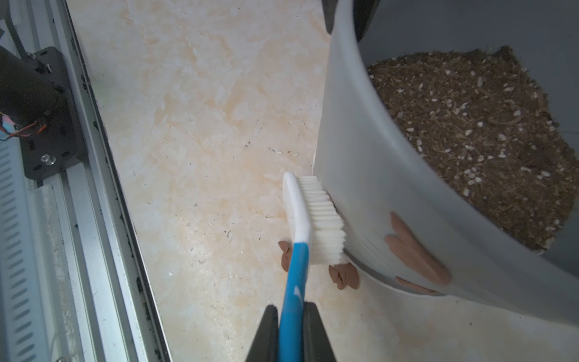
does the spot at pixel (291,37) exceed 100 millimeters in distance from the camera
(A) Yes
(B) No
A
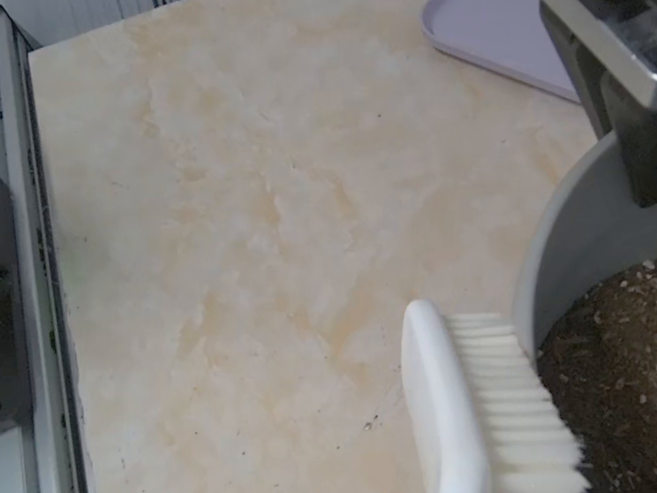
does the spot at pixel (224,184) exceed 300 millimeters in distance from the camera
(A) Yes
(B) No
A
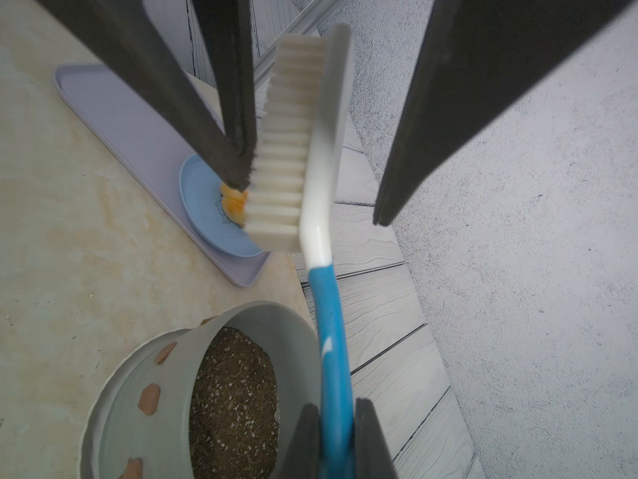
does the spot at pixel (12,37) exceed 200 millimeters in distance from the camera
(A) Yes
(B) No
A
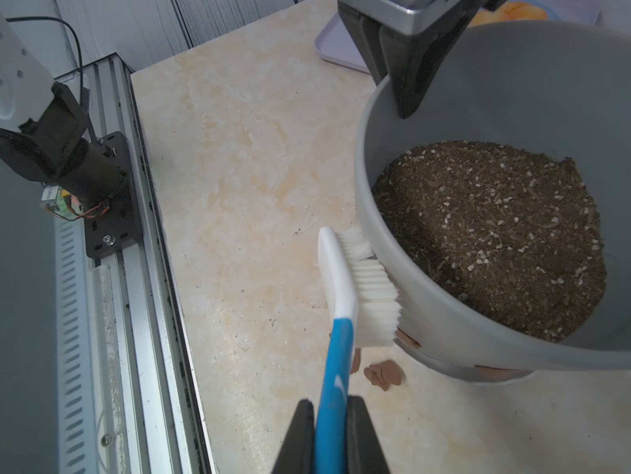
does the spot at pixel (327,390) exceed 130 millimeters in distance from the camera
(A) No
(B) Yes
A
